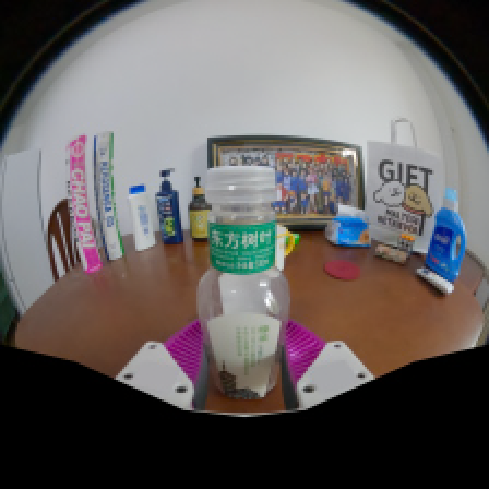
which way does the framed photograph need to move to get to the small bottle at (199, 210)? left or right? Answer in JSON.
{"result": "left"}

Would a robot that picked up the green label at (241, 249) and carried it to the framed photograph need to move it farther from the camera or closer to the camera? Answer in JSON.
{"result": "farther"}

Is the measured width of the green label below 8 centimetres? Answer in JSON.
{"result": true}

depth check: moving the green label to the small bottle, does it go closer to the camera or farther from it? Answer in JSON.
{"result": "farther"}

